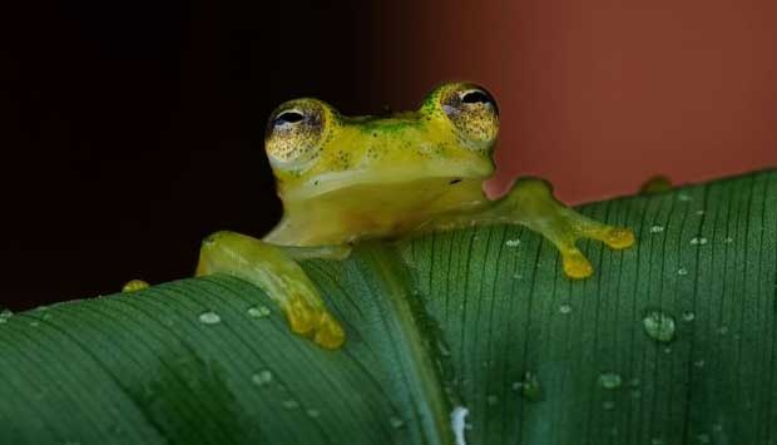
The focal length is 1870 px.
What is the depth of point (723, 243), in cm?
6.0
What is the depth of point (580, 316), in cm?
5.9
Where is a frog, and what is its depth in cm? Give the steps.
Pixel: (386, 194)
Opposite edges: (202, 243), (627, 228)
Span in the image = √((627 - 202)² + (243 - 228)²) = 425 px
Physical span ≈ 1.7 cm
Depth = focal length × physical span / span in the image = 1870 × 1.7 / 425 = 7.5 cm
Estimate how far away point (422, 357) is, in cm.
5.8
